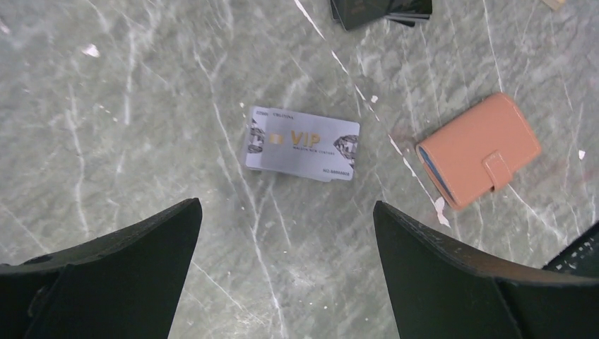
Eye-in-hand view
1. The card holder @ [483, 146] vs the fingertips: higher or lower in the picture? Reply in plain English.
The card holder @ [483, 146] is higher in the picture.
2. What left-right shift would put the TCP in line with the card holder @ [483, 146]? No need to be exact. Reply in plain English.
Maybe 18 cm to the right.
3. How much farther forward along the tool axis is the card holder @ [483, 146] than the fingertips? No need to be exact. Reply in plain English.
The card holder @ [483, 146]: 12 cm.
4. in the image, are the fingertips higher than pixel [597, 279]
Yes.
